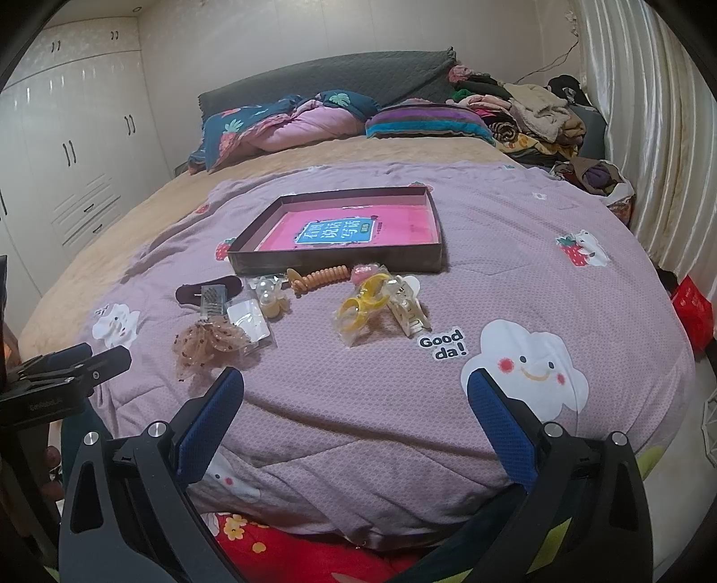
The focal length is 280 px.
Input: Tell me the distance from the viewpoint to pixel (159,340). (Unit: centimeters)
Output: 30.7 cm
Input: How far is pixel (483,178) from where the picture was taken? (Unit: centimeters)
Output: 59.4 cm
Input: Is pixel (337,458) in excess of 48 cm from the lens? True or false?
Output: false
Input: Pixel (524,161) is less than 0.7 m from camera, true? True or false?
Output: false
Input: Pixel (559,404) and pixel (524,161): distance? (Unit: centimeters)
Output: 172.5 cm
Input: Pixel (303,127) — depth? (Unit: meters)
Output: 1.232 m
